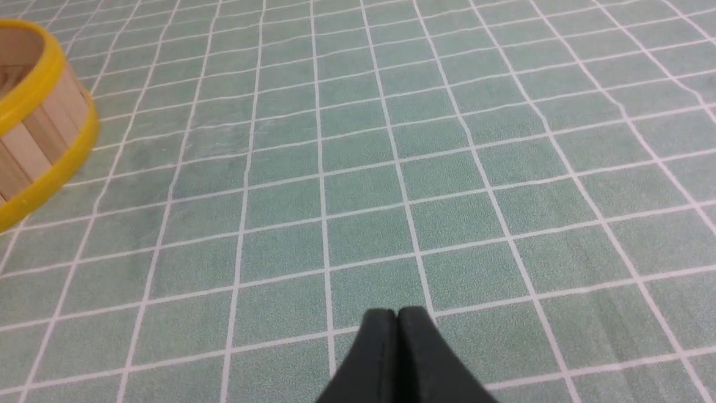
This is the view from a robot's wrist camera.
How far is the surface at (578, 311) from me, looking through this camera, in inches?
9.8 inches
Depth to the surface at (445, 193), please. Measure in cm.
32.3 centimeters
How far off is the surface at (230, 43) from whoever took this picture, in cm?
52.0 centimeters
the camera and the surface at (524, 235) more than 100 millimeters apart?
yes
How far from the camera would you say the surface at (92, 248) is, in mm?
336 millimeters
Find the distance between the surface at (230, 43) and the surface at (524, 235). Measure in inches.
13.8 inches
